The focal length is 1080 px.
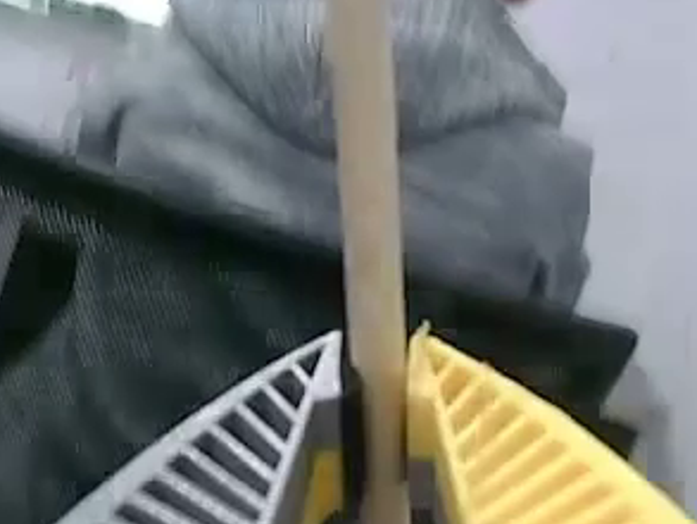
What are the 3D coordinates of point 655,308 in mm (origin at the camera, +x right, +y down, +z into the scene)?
(605, 93, 2113)

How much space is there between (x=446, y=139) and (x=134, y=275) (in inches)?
10.86

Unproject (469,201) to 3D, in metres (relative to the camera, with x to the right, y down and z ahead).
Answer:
(0.097, -0.048, 0.864)

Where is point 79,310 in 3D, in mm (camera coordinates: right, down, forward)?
(-181, 32, 757)

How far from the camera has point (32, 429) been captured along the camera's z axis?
2.531 ft

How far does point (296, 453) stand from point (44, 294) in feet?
2.228

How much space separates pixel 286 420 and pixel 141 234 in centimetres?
63.4

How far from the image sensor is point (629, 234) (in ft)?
6.973

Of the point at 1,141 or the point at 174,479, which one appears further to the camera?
the point at 1,141

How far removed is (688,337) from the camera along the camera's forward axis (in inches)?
79.52

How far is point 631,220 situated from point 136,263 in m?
1.551

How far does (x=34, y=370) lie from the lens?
771 mm

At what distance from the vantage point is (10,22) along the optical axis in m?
2.340

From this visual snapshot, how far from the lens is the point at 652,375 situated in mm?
2108

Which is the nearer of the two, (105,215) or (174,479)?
(174,479)

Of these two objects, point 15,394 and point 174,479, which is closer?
point 174,479

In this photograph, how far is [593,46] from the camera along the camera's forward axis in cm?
210.2

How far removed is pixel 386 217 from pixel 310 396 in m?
0.024

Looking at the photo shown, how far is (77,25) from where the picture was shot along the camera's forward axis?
2.344 m

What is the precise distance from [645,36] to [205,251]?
1.574m

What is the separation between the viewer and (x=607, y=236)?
84.19 inches
